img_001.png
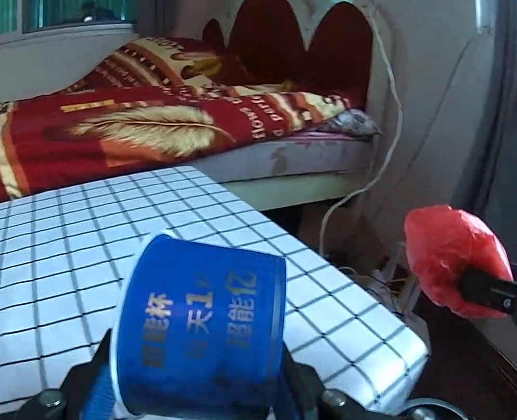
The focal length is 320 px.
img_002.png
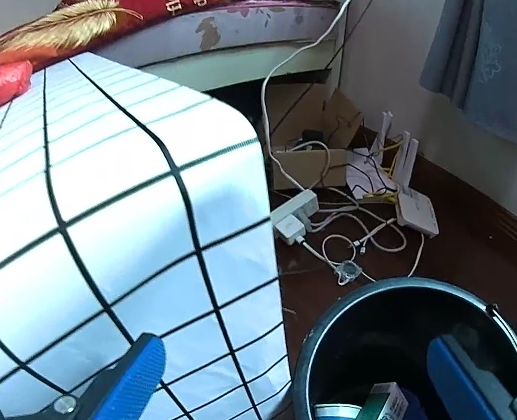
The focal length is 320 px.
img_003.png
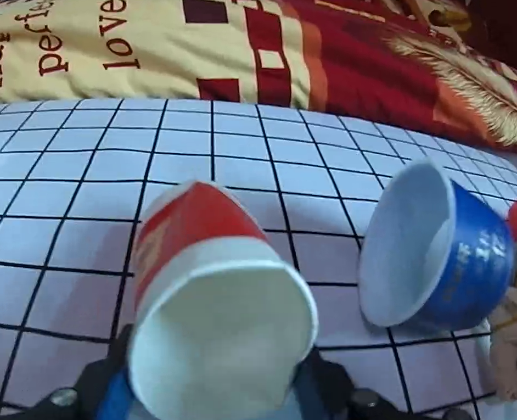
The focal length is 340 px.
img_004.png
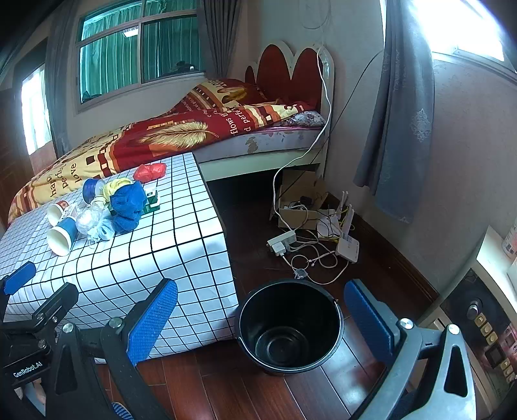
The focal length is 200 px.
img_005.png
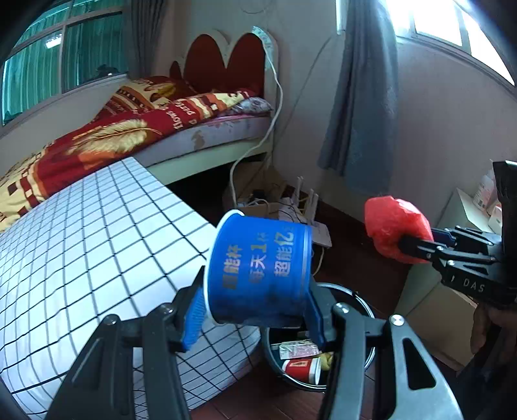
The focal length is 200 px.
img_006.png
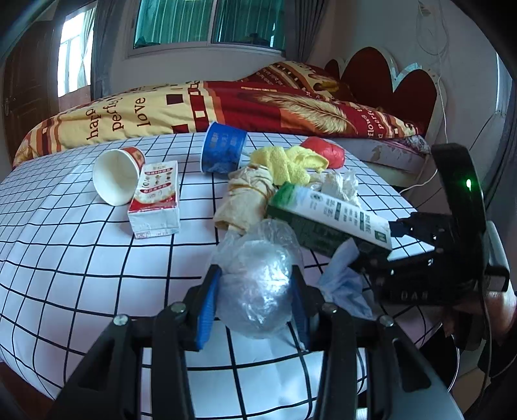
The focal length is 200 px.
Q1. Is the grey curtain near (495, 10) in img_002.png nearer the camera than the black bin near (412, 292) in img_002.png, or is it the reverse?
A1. The black bin.

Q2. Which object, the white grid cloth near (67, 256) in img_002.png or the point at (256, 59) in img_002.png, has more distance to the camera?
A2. The point at (256, 59) in img_002.png.

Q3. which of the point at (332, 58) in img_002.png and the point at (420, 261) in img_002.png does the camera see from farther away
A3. The point at (332, 58) in img_002.png.

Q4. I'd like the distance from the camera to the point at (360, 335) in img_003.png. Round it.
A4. Around 6 inches.

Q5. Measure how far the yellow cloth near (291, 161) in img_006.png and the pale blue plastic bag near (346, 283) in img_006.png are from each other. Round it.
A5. Around 7 inches.

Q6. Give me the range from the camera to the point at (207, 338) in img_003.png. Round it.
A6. Around 3 inches.

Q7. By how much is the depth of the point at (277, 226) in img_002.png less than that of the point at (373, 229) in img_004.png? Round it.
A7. 9 inches.

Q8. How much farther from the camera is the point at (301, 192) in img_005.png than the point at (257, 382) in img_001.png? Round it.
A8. 38 inches.

